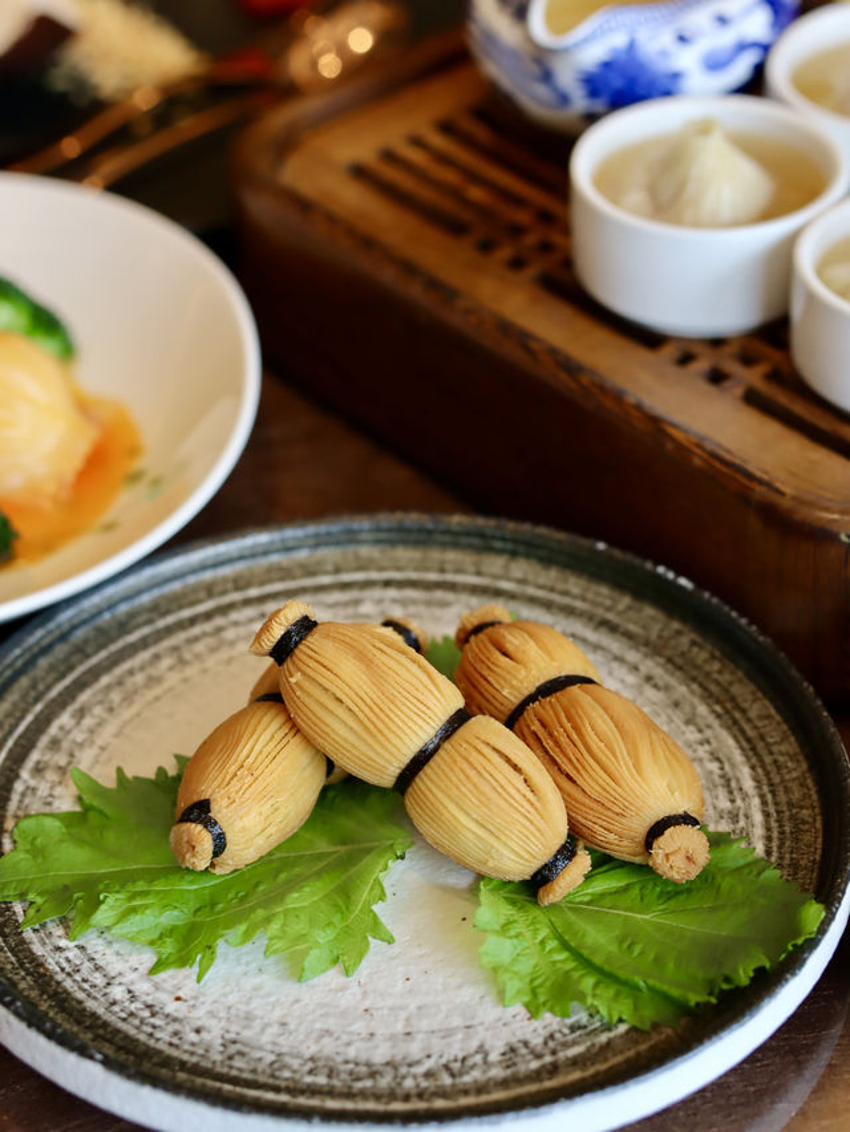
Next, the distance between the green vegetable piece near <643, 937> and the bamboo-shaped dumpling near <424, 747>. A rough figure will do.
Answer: 6 cm.
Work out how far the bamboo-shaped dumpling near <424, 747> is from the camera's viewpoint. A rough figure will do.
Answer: 42 cm.
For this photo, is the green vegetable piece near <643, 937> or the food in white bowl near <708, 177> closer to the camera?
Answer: The green vegetable piece.
